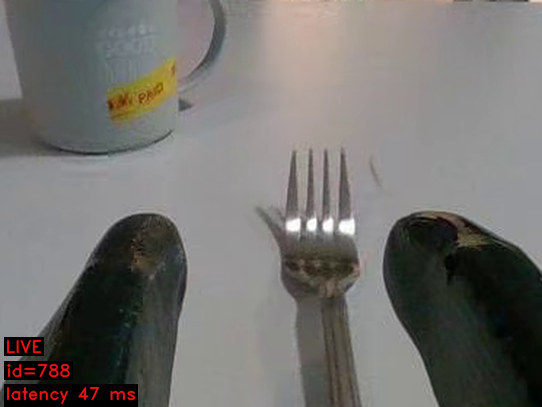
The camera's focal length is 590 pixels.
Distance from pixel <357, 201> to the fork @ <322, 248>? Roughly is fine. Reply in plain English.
About 5 centimeters apart.
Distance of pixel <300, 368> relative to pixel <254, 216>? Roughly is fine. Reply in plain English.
Close to 8 centimeters.
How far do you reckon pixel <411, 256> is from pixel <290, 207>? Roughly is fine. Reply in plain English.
Around 12 centimeters.
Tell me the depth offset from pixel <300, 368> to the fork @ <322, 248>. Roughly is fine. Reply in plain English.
4 centimeters farther.
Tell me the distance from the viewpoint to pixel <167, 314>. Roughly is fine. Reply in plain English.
Close to 9 centimeters.
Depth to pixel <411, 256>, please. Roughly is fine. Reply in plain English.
It's about 10 centimeters away.
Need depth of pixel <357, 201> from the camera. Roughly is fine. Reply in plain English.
Maybe 24 centimeters.
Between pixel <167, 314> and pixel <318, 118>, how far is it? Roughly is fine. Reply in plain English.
About 24 centimeters apart.
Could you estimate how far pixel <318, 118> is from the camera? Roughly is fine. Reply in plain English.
It's about 31 centimeters away.
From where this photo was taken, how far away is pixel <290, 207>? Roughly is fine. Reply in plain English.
Estimated at 22 centimeters.
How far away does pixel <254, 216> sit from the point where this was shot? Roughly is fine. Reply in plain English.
Estimated at 23 centimeters.
